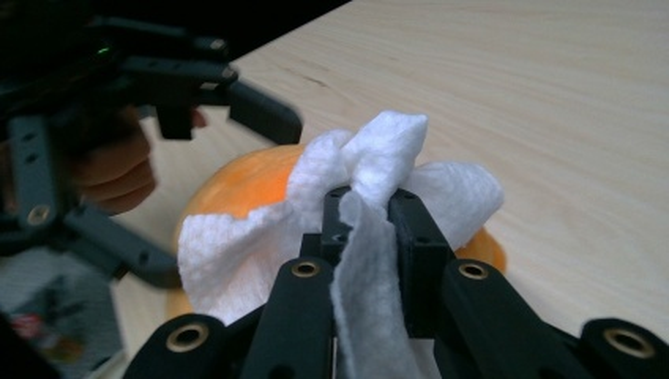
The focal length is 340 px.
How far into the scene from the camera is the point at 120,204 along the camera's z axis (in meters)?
0.188

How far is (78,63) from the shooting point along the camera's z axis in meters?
0.149

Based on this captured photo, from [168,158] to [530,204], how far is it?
1.093ft

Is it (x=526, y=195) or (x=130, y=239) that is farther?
(x=526, y=195)

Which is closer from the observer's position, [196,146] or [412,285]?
[412,285]

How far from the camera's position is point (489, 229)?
20.4cm

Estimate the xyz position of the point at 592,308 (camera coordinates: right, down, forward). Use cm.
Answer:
(12.2, 5.6, 16.0)

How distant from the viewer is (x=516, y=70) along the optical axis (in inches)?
12.37

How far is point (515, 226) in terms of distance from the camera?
0.201 metres

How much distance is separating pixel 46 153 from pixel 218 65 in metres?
0.082

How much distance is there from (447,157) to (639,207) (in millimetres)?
114

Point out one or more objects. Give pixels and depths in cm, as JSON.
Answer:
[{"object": "white wipe", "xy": [379, 169], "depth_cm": 9.8}]

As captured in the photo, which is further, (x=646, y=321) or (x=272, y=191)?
(x=646, y=321)

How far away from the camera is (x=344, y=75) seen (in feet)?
1.290

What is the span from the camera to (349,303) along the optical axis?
0.230 ft

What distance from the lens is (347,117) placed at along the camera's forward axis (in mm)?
327

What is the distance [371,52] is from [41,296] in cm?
145.4

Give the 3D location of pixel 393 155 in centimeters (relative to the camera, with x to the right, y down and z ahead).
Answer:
(1.7, -1.0, 9.7)
